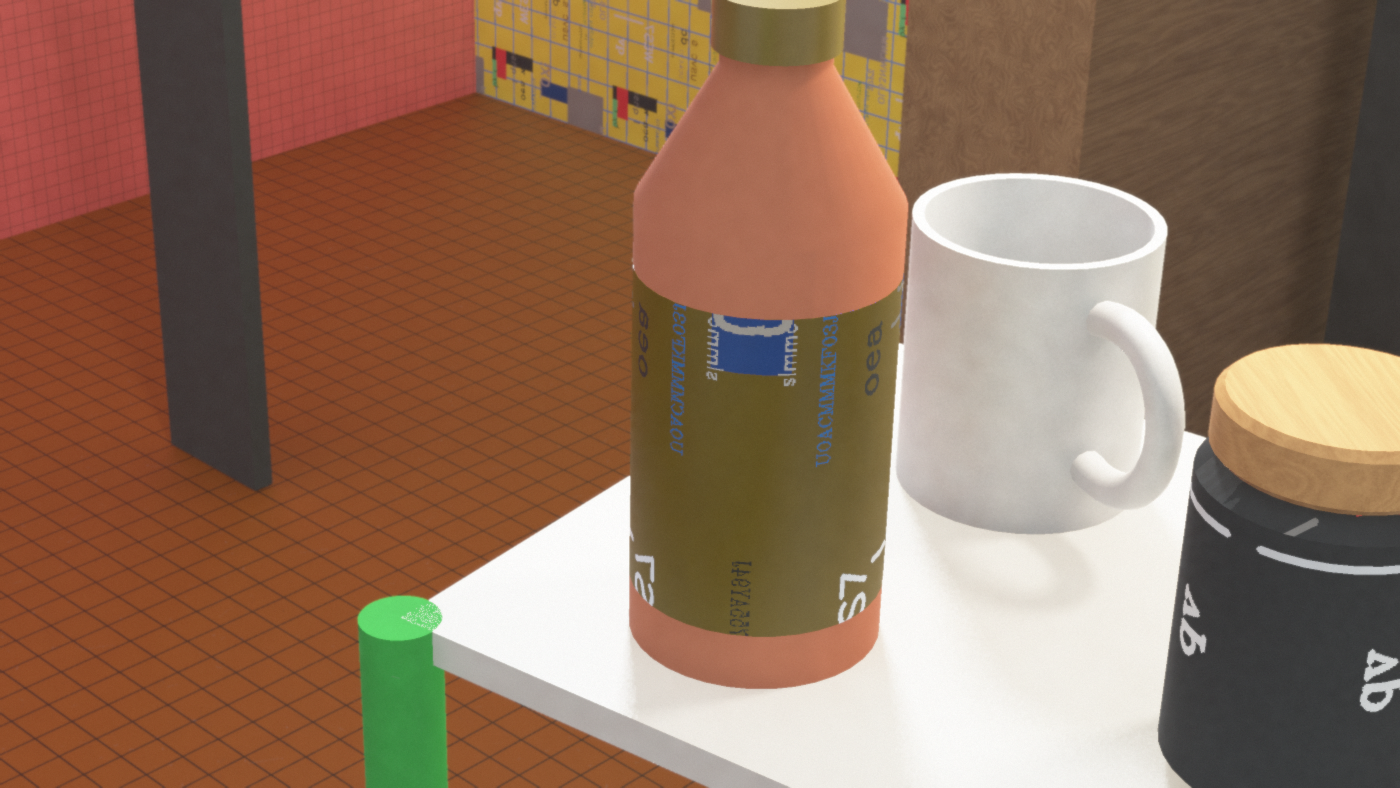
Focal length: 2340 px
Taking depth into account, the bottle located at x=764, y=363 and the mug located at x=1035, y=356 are 11.4 cm apart.
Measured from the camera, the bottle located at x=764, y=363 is 52.7 cm away.
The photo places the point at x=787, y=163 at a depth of 51.7 cm.
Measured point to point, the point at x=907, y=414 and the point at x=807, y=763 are 14.0 cm apart.
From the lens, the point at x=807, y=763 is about 53.9 cm away.
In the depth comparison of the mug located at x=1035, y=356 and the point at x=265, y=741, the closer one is the mug located at x=1035, y=356.
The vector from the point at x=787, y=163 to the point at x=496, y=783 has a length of 232.7 cm.
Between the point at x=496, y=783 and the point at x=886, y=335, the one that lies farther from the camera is the point at x=496, y=783.
